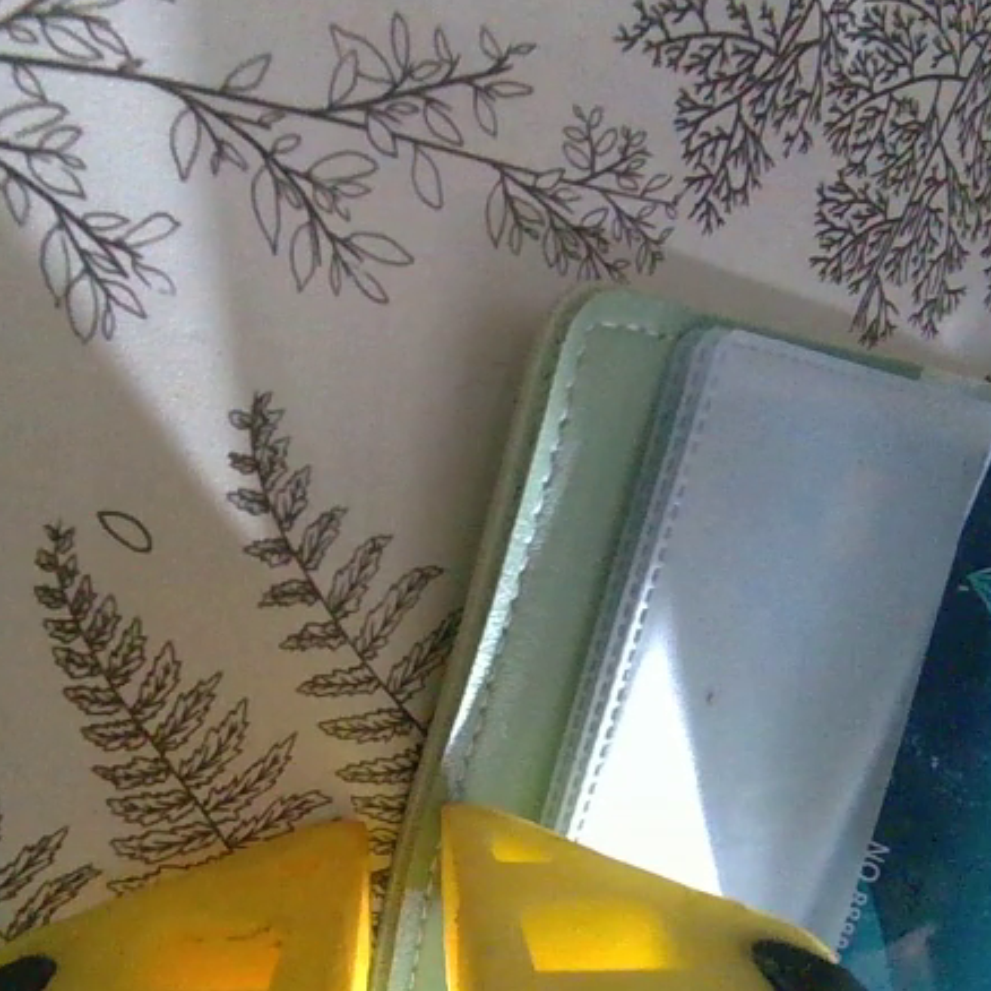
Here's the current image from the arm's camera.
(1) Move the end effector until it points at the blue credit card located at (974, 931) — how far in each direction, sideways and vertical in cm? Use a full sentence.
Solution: Depth aside, aligning with the blue credit card located at (974, 931) needs a move of 6.9 cm right and 1.8 cm down.
